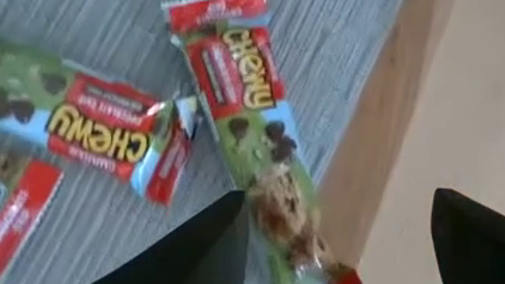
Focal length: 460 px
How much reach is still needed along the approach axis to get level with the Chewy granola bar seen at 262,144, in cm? 6.9 centimetres
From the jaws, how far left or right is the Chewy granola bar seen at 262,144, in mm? left 24 millimetres
